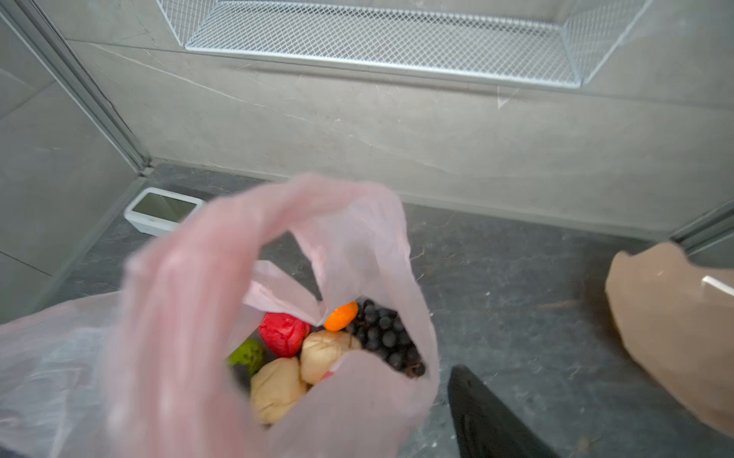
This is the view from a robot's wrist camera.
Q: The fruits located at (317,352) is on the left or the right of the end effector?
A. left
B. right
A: A
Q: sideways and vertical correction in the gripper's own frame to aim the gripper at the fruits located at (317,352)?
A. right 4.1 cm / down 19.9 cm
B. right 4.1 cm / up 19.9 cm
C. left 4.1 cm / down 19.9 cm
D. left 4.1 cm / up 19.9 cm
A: C
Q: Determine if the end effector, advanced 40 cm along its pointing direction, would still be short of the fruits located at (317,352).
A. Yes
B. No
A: B
